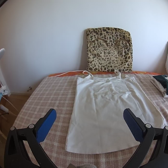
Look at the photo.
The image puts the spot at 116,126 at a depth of 0.216 m.
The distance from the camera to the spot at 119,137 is 0.180 m.
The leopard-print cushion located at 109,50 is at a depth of 0.544 m.
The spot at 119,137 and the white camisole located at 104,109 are 0.122 m apart.
